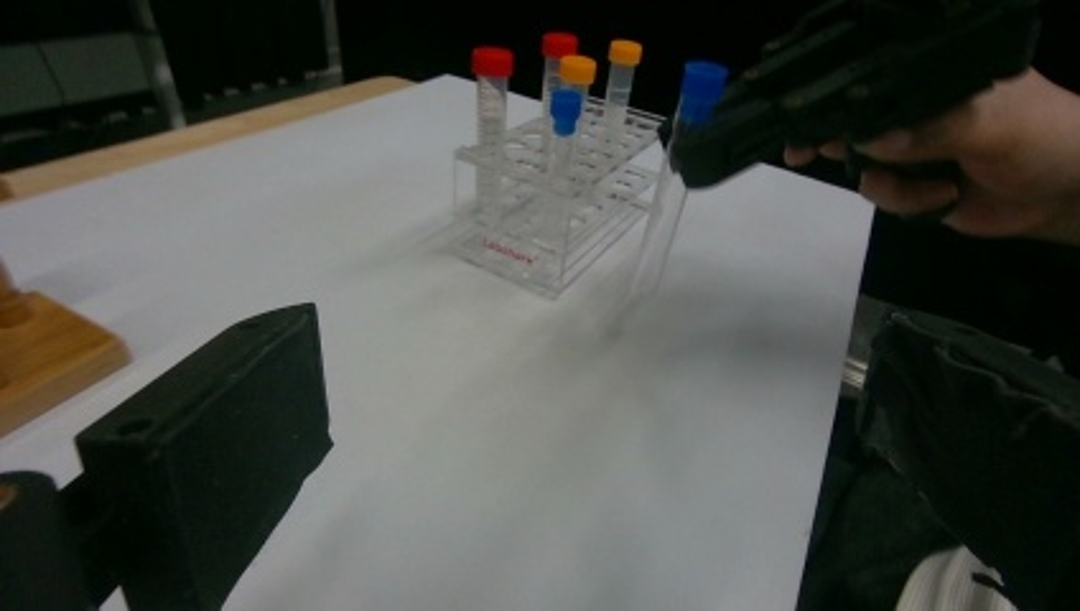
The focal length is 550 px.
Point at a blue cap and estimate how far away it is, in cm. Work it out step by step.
Position in the image: (704, 72)
Edges: (697, 122), (707, 62)
Span in the image = √((707 − 697)² + (122 − 62)²) = 61 px
Actual span ≈ 2.4 cm
Depth = focal length × actual span ÷ span in the image = 550 × 2.4 ÷ 61 = 21.6 cm
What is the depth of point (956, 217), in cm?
25.9
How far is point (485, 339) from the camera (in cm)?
30.2
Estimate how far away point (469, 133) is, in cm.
54.0
